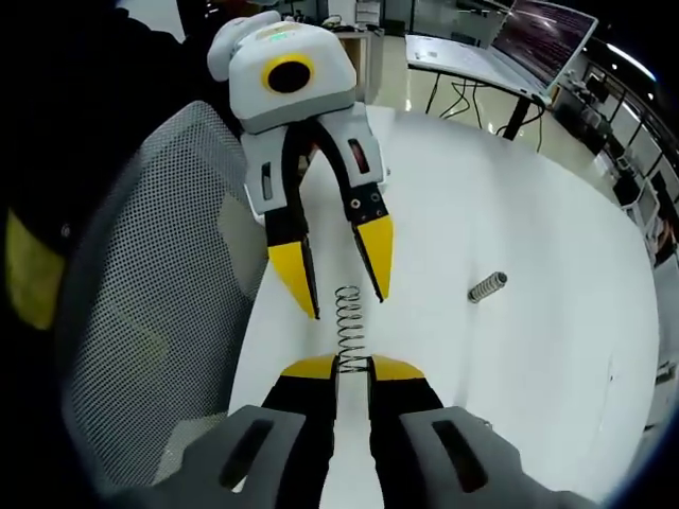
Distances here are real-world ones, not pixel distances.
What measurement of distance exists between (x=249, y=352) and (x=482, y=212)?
12.81 inches

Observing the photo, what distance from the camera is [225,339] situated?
210 millimetres

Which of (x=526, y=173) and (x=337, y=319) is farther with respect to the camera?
(x=526, y=173)

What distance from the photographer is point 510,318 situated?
197 mm

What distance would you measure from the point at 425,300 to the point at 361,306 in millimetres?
65

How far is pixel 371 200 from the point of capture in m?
0.13

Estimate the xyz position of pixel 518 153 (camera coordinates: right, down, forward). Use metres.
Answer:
(0.354, -0.219, 0.328)

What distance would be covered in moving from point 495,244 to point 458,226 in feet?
0.18

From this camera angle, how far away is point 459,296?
213mm

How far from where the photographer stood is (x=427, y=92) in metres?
1.94

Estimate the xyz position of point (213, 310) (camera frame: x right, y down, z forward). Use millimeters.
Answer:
(-139, 54, 199)

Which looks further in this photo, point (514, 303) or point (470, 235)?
point (470, 235)

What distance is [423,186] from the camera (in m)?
0.28

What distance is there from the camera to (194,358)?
0.17 metres

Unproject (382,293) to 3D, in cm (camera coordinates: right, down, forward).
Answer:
(2.0, 2.0, 13.1)

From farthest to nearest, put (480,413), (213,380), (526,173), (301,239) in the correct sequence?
(526,173) > (213,380) > (480,413) > (301,239)

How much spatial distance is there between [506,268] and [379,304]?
0.17 metres

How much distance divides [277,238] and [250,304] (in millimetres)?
158

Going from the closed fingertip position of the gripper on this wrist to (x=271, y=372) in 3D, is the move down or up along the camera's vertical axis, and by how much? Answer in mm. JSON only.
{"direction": "down", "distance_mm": 48}

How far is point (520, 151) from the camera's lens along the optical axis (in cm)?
33.2

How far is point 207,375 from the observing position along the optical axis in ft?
0.59

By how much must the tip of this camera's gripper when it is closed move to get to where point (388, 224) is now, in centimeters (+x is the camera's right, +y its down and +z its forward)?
(2.0, -8.2, 0.3)

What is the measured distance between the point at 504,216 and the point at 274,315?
1.045ft

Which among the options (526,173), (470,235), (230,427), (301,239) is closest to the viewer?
(230,427)

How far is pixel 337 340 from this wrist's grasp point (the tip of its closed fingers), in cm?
7.6

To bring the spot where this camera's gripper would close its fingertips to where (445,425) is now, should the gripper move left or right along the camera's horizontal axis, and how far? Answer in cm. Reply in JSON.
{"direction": "right", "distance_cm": 2.5}
